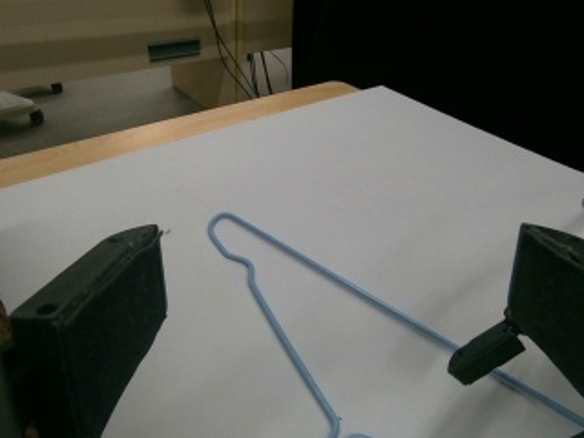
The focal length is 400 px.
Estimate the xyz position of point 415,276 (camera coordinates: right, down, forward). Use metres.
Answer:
(0.105, 0.049, 0.337)

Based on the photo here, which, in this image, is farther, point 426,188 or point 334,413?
point 426,188

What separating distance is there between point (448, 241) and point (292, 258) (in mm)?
153

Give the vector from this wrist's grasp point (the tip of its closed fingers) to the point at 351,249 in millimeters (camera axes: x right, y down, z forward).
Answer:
(43, 20, 244)

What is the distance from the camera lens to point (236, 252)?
0.34 meters

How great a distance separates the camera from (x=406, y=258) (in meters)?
0.35

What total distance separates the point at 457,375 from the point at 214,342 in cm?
15.5

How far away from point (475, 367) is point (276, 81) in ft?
6.23

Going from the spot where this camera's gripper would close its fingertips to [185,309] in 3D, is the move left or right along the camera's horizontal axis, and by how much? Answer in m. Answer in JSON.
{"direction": "left", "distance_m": 0.089}

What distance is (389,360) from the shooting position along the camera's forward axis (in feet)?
0.89

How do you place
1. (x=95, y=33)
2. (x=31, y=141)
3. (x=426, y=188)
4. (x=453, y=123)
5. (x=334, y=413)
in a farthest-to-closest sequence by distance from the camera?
(x=31, y=141) → (x=95, y=33) → (x=453, y=123) → (x=426, y=188) → (x=334, y=413)

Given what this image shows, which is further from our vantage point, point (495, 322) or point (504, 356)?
point (495, 322)

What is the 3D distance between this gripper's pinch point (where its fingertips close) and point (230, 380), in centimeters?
17.5

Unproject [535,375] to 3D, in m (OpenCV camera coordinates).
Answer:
(0.169, 0.108, 0.271)

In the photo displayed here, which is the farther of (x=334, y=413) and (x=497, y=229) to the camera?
(x=497, y=229)

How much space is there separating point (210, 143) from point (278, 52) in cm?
171.9

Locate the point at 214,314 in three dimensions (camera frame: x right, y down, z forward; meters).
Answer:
(-0.057, 0.070, 0.290)

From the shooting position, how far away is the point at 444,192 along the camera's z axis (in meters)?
0.44

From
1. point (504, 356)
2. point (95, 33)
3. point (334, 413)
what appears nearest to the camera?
point (504, 356)

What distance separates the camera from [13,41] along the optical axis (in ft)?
3.72

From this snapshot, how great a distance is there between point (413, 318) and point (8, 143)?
5.639 ft

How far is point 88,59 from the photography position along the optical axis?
130.4 cm

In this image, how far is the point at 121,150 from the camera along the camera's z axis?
0.48m

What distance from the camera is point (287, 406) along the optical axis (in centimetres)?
24.1

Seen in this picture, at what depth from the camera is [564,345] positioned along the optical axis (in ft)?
0.25

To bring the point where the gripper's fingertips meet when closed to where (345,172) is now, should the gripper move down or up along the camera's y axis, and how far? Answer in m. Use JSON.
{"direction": "up", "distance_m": 0.061}

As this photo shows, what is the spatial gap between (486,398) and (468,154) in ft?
1.15
